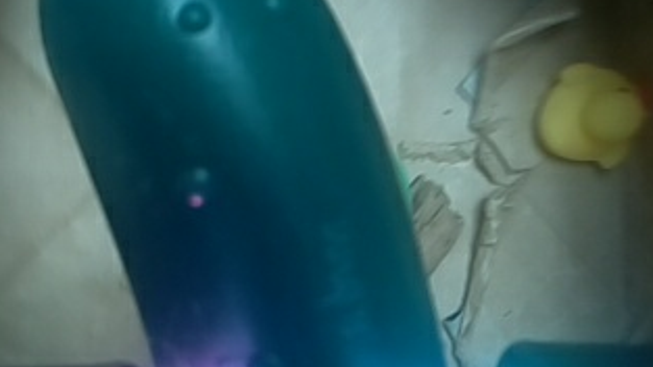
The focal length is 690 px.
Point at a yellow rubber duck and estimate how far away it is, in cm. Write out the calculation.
Position in the image: (591, 115)
Edge pixels: (570, 158), (614, 71)
Size in pixels = sqrt((614 - 570)**2 + (158 - 71)**2) = 97 px
True size ~ 3.2 cm
Depth = focal length * true size / size in pixels = 690 * 3.2 / 97 = 22.8 cm
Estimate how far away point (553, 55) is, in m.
0.23
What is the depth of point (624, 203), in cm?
23.3
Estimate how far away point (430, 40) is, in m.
0.23
